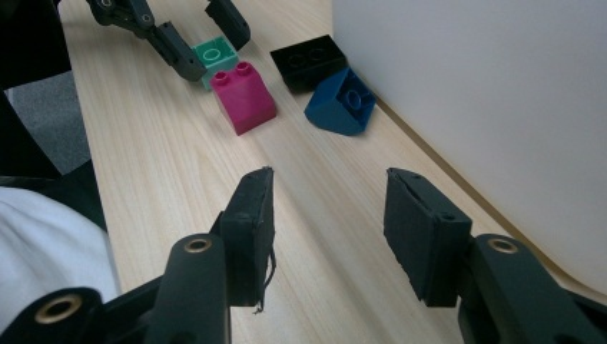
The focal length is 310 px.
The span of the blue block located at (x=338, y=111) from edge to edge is 3.9cm.
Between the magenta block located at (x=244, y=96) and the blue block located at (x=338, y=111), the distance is 6.4cm.
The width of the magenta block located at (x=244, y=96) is 3.2cm.
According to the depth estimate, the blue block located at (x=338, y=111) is 19.5cm from the camera.
